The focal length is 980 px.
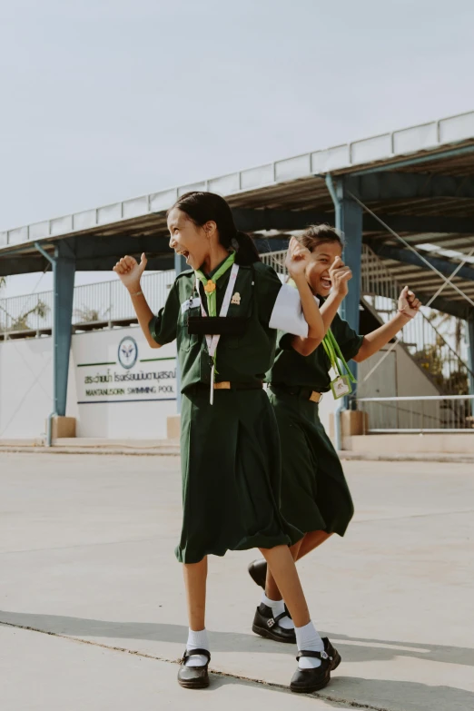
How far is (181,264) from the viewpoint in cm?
2700

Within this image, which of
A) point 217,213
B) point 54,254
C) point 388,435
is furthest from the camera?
point 54,254

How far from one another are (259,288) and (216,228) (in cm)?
28

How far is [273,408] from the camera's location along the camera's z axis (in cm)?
389

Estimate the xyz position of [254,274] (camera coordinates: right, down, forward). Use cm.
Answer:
(6, -28, 342)

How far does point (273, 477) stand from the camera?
11.1 ft

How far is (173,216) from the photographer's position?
346 cm

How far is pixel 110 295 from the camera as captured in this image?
30781 millimetres

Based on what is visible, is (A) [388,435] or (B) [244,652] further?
(A) [388,435]

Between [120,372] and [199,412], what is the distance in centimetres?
2659

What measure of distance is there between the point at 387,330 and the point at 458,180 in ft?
62.3

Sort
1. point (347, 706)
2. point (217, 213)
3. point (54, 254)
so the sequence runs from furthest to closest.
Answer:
1. point (54, 254)
2. point (217, 213)
3. point (347, 706)

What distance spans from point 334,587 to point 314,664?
1.80 m

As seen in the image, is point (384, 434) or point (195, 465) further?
point (384, 434)

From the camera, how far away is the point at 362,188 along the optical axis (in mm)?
21781

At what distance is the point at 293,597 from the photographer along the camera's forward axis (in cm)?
323

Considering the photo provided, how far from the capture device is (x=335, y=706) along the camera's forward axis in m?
2.93

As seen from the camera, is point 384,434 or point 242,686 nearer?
point 242,686

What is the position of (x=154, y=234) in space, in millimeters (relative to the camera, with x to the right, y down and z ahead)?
(-2464, -3620, 29297)

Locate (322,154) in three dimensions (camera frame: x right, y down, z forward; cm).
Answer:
(184, -430, 2095)

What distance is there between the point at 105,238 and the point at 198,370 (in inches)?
1044

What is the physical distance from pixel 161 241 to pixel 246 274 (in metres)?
26.4

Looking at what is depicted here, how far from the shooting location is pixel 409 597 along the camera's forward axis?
183 inches
